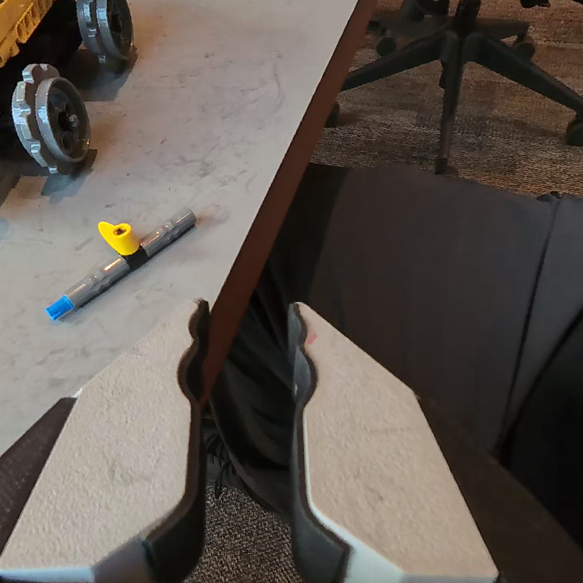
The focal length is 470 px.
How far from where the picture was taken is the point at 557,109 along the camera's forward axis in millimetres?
1381

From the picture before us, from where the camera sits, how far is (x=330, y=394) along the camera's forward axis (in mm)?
94

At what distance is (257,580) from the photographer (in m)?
0.668

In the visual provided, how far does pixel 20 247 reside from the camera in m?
0.176

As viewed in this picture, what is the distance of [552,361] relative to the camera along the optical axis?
0.239 meters

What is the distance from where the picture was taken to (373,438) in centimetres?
8.4

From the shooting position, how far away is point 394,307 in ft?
0.909

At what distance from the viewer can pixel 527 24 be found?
5.025 feet

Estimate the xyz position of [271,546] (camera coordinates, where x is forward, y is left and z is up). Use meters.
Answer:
(0.701, 0.032, -0.415)

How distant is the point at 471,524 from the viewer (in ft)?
0.225

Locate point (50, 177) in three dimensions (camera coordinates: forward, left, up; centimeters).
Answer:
(20.3, 10.6, 4.8)

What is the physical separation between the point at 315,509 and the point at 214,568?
745mm

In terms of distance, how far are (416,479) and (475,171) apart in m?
1.273

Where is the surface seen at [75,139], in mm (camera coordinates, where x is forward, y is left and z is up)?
(198, 91, 61)

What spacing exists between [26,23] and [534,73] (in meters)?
1.279
